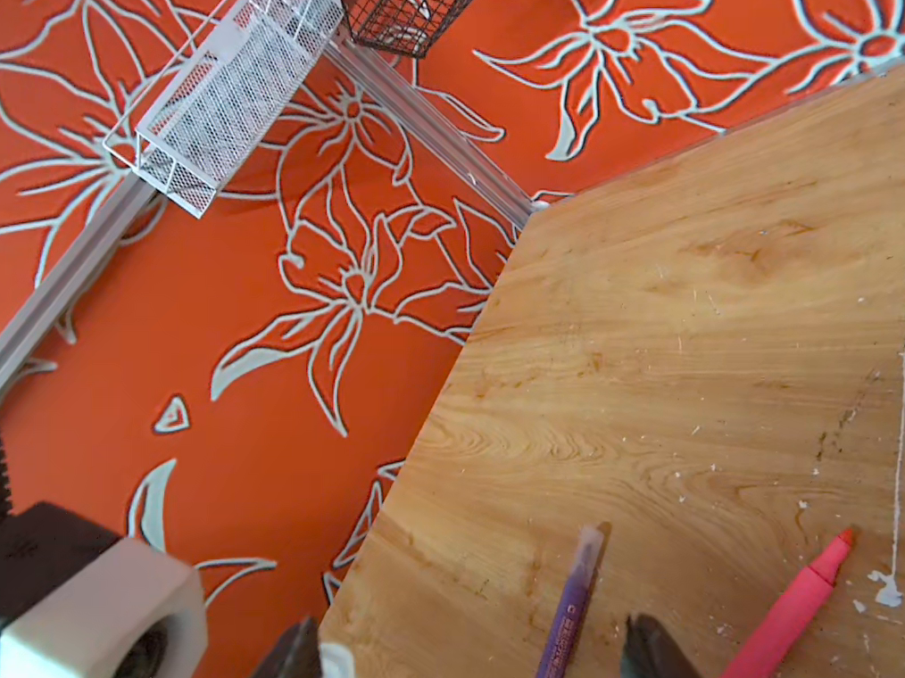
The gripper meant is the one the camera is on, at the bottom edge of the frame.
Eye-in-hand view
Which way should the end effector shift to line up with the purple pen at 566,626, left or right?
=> My answer: right.
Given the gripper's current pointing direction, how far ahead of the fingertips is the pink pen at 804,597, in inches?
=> Roughly 5.3 inches ahead of the tips.
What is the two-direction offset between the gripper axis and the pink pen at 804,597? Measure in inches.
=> The in-plane displacement from the gripper axis to the pink pen at 804,597 amounts to 6.3 inches right and 6.2 inches down.
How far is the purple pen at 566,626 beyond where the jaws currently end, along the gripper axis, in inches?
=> 7.9 inches or so.
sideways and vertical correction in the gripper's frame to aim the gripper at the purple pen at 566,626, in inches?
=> It's 2.6 inches right and 10.4 inches down in the gripper's frame.
